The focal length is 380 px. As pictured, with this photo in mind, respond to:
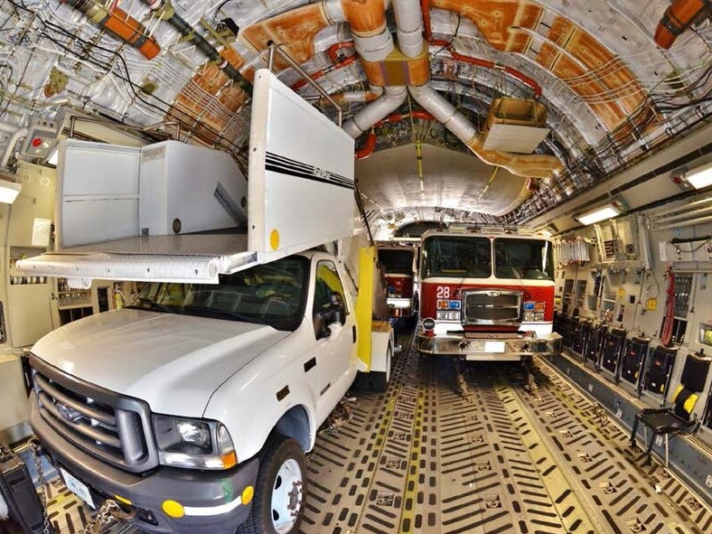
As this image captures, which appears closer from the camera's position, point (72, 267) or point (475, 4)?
point (72, 267)

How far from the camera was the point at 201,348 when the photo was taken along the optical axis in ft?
8.32

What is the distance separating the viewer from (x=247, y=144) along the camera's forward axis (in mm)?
6366

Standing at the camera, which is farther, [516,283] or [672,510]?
[516,283]

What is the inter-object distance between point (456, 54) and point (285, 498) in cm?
538

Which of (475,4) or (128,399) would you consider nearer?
(128,399)

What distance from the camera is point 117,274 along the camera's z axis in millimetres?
2592

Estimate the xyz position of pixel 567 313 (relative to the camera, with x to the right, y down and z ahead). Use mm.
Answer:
(4475, 993, 8084)

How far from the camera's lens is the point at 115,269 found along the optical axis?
2605 mm

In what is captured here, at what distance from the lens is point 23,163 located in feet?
12.8

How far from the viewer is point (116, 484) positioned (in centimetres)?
206

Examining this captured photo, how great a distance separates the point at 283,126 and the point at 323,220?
1.21 meters

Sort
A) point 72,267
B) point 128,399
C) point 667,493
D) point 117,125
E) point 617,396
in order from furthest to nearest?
1. point 617,396
2. point 117,125
3. point 667,493
4. point 72,267
5. point 128,399

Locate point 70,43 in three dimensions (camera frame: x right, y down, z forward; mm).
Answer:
(-2550, -1989, 3390)

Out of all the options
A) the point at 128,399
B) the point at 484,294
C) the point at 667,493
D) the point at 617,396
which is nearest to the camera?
the point at 128,399

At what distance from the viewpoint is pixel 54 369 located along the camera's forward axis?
8.35 feet

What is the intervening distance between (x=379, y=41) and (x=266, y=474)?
4235mm

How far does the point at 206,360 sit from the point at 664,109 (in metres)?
5.10

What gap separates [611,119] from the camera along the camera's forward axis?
5.03 meters

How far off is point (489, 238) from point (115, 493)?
5.91 m

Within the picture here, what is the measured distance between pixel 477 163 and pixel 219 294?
250 inches

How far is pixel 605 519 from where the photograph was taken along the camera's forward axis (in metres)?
3.11

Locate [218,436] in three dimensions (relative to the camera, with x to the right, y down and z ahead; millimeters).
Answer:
(-745, 918, 2059)
